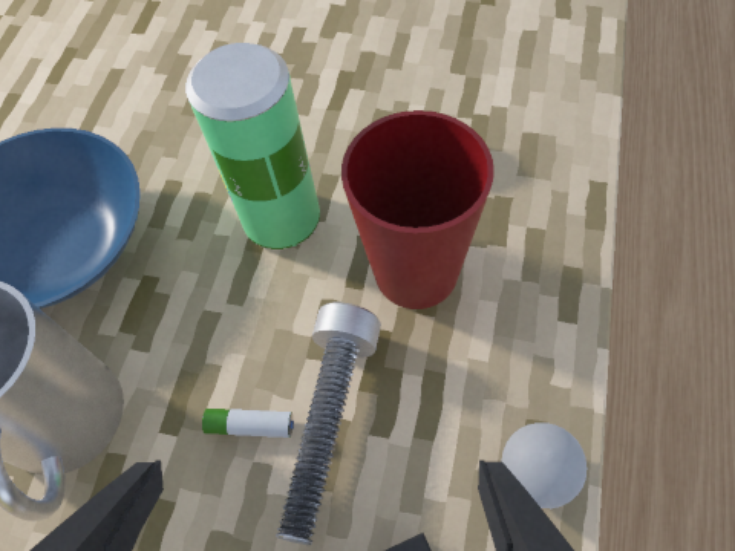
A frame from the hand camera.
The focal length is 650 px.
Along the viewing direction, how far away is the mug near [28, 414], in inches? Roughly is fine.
around 12 in

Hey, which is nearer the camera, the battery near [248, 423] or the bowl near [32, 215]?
the battery

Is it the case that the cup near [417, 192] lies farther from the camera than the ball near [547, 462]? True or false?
true

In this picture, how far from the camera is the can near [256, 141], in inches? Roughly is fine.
around 13 in

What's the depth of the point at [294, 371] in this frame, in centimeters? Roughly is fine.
around 40 cm

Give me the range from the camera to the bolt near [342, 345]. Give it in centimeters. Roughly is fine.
around 37 cm

